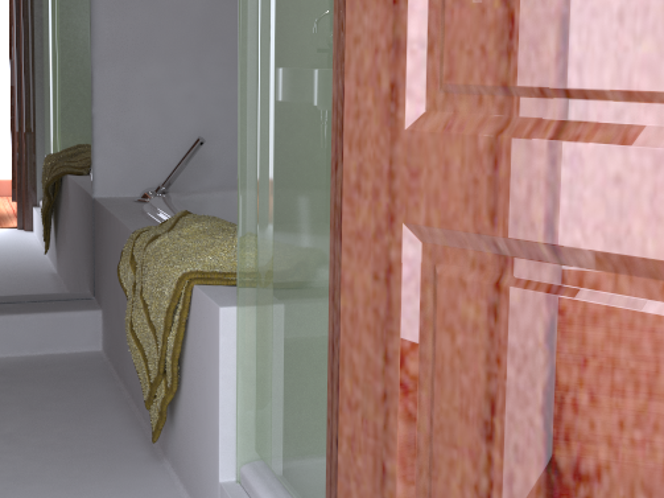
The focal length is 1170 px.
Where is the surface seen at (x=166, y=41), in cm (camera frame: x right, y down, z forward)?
(-52, -66, 378)

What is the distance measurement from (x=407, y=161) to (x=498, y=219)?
0.12 m

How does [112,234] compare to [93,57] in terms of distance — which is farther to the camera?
[93,57]

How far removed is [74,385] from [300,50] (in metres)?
1.75

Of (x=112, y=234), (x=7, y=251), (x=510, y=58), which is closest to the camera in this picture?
(x=510, y=58)

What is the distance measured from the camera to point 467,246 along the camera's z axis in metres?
1.07

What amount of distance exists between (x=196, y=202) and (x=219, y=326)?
1.53 metres

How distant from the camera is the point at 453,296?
109 centimetres

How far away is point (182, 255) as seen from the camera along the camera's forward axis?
2524mm

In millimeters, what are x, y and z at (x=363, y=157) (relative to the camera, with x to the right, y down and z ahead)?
(31, -89, 1149)

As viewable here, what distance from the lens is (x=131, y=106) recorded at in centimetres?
378

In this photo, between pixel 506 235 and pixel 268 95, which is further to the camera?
pixel 268 95

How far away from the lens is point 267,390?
2.07 metres

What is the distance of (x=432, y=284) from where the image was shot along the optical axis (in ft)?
3.64

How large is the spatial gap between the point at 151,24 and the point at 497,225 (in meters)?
2.90

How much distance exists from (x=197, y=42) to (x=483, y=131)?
2887mm

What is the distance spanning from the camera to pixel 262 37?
203 centimetres

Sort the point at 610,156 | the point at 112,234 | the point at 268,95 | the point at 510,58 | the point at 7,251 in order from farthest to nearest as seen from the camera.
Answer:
1. the point at 7,251
2. the point at 112,234
3. the point at 268,95
4. the point at 510,58
5. the point at 610,156

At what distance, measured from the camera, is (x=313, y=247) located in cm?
178

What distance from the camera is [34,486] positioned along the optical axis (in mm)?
2517

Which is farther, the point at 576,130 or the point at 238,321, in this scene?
the point at 238,321

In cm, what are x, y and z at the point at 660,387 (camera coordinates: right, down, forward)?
(27, 11, 93)

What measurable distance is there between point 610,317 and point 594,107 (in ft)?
0.58
